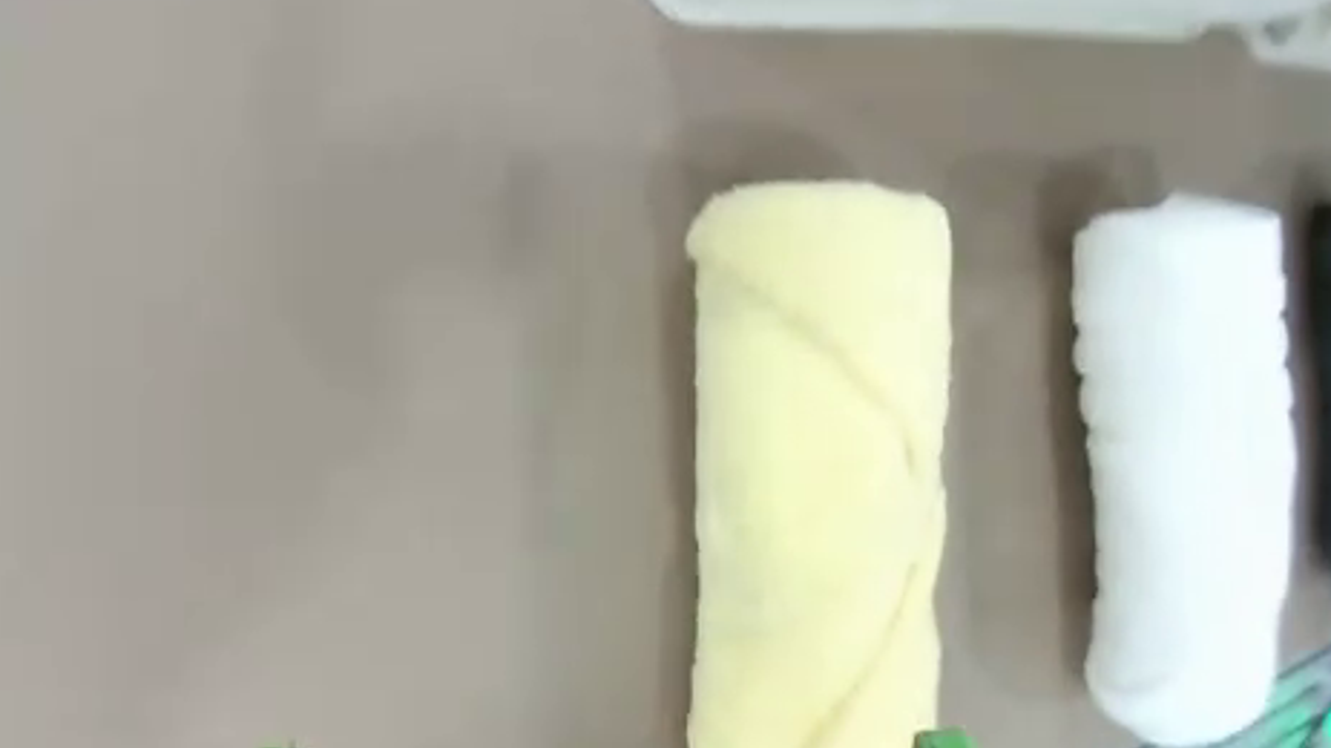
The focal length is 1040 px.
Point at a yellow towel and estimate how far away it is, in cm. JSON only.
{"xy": [820, 530], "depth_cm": 28.8}
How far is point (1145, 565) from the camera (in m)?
0.360
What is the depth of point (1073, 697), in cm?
41.5
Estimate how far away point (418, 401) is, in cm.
31.2
